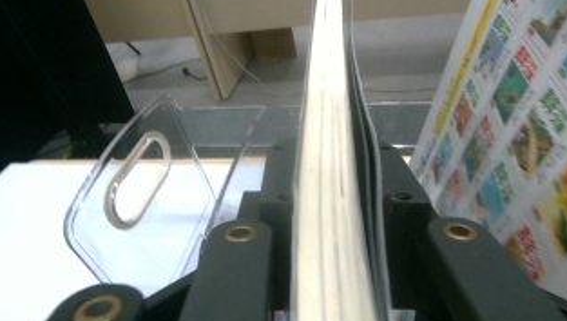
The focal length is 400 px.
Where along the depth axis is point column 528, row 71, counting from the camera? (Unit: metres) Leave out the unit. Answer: 0.150
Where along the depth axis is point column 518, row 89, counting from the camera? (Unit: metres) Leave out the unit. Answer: 0.155
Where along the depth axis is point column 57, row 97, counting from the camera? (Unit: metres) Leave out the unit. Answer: 1.424
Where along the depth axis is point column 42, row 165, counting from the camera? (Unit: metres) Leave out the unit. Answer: 0.535
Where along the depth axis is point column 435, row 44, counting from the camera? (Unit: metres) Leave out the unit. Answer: 1.851
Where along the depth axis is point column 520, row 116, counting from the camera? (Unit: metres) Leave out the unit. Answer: 0.149
